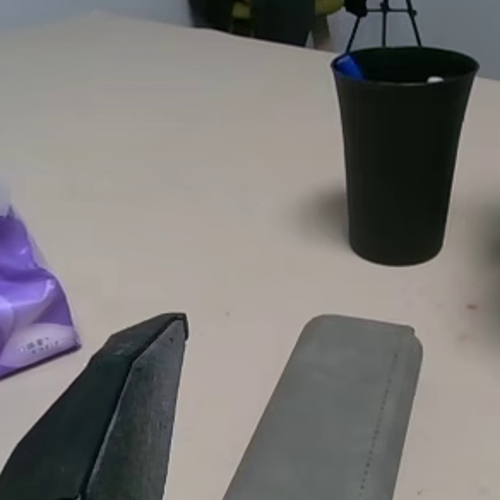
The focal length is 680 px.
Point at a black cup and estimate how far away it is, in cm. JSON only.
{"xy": [401, 117], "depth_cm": 35.2}
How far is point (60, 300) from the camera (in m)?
0.324
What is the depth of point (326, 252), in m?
0.424
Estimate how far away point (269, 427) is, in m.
0.261
